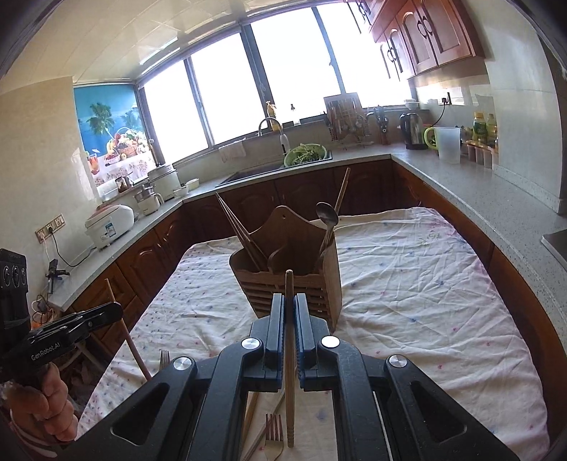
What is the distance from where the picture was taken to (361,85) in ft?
5.004

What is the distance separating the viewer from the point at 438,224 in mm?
458

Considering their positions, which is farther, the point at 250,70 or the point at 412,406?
the point at 250,70

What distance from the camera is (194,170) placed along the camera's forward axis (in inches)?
77.93

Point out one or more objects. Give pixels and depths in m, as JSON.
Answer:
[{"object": "metal spoon", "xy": [327, 215], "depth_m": 0.274}]

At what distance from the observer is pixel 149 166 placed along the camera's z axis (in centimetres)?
197.8

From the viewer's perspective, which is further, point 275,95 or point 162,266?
point 275,95

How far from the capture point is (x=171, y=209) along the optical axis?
137.0cm

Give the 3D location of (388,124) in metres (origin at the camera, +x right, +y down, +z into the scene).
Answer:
(0.758, -0.780, 1.351)

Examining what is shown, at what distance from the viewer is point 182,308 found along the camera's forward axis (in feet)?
1.500

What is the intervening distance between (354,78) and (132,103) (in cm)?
224.8

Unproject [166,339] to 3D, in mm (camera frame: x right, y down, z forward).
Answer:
(-244, 222, 373)

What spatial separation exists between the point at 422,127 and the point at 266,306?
1316 millimetres

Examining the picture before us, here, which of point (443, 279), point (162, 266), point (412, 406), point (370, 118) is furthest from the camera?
point (370, 118)

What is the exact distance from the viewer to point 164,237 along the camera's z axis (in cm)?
128.9

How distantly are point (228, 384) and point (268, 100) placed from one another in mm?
2058

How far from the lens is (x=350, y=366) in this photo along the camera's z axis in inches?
2.37

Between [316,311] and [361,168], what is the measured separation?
1071 millimetres
